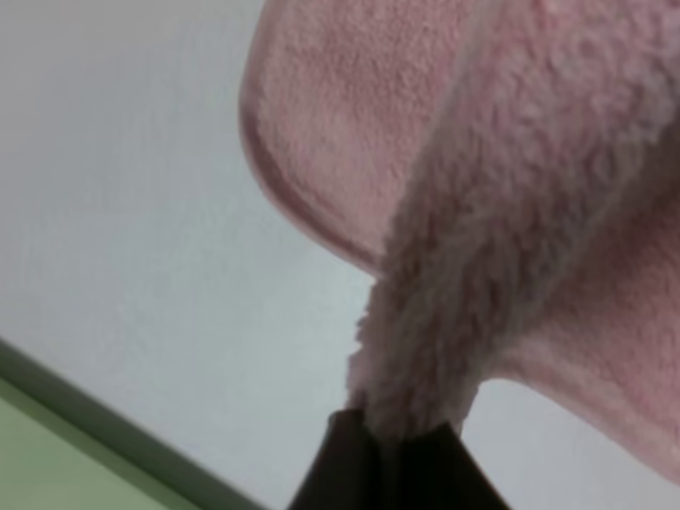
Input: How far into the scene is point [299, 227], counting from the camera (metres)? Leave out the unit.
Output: 0.235
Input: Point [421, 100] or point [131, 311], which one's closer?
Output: point [421, 100]
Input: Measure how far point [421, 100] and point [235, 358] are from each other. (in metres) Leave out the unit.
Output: 0.105
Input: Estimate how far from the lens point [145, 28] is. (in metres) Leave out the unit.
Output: 0.243
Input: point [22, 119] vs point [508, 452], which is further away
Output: point [22, 119]
